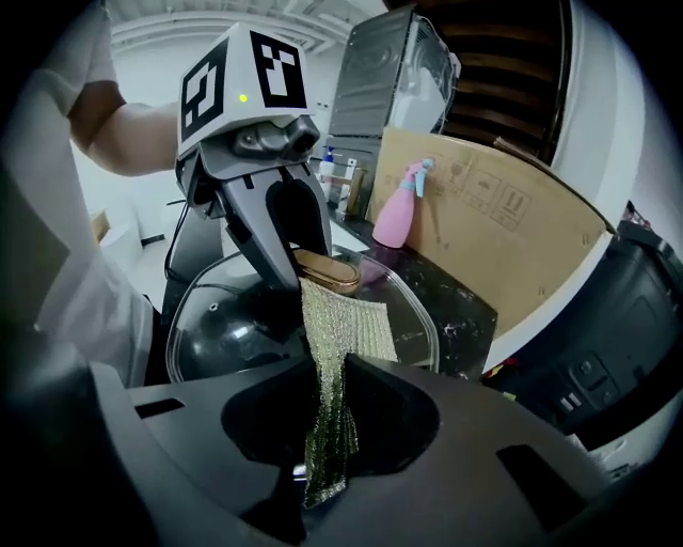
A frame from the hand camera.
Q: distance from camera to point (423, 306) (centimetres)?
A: 23.6 centimetres
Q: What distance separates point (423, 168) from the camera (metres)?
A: 0.261 metres
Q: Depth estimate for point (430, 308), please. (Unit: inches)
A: 9.2 inches
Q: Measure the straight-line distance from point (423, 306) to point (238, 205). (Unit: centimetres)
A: 26.4 centimetres
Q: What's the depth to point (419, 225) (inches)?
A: 14.3 inches
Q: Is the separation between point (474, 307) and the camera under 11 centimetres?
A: no
